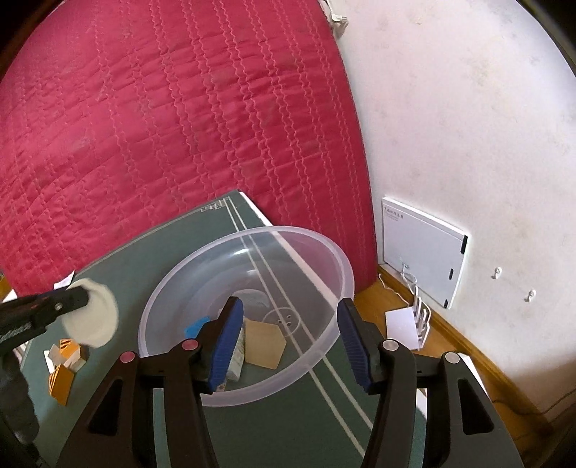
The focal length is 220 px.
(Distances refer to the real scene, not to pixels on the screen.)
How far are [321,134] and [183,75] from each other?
1.616ft

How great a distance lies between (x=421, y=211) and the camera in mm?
666

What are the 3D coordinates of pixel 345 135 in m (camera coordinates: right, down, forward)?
(0.204, -0.391, 0.717)

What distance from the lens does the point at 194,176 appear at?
0.598 meters

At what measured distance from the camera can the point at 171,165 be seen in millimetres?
557

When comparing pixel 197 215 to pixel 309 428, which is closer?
pixel 309 428

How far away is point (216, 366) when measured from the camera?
71 mm

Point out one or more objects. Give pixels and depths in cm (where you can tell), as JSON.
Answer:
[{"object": "white wall panel", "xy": [420, 248], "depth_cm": 71.6}, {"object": "tan hexagon", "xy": [264, 343], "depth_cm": 16.3}, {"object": "bowl", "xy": [172, 288], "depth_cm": 24.6}, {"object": "spool", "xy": [90, 313]}, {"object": "white adapter", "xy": [406, 324], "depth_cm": 83.1}, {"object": "blue block", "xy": [198, 325]}]

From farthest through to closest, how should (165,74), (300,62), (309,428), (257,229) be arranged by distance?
(300,62)
(165,74)
(257,229)
(309,428)

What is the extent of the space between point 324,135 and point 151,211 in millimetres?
616

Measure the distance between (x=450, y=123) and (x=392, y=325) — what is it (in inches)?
32.23

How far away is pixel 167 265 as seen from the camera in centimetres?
35.4

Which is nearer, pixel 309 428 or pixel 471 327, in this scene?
pixel 309 428

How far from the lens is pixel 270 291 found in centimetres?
23.9

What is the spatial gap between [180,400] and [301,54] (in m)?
0.835

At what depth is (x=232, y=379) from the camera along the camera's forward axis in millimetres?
149

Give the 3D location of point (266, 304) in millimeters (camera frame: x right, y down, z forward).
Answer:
(-23, 62, 223)

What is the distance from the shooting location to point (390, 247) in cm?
90.7
